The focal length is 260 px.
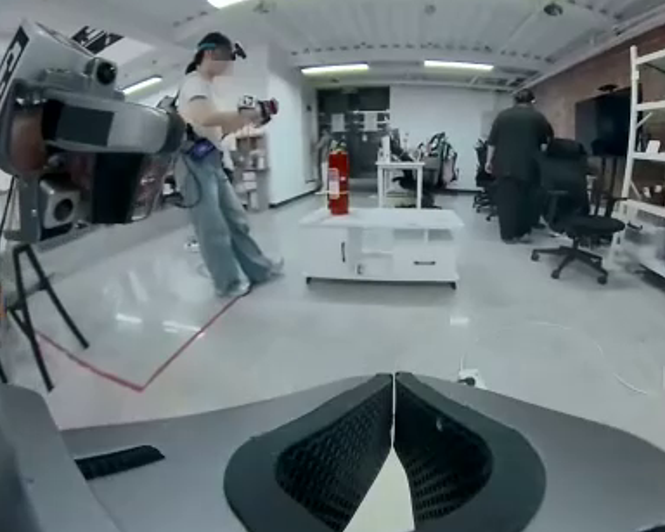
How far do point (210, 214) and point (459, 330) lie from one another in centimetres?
146.9

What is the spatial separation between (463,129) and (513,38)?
2070 mm

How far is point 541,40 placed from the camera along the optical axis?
91.01 inches

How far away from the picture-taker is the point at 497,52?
10.228ft

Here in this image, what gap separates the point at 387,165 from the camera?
9.438 ft

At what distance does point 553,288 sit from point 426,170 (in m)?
2.35

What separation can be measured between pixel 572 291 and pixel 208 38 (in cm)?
261.5

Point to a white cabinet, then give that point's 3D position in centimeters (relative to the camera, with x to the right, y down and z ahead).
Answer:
(381, 246), at (35.4, -13.7, 187.8)

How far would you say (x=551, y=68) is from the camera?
270.6 cm

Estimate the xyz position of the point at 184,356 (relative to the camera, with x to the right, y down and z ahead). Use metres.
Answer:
(-0.708, 0.421, 1.193)

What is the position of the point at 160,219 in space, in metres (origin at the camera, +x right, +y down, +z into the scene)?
(-2.605, -0.657, 3.744)

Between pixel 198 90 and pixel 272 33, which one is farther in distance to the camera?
pixel 272 33

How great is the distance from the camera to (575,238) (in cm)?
146.6

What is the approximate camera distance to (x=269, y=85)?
3852 millimetres

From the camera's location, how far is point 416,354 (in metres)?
1.06

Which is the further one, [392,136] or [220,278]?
[392,136]

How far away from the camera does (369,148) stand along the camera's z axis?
525.0cm

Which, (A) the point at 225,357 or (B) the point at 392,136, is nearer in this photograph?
(A) the point at 225,357
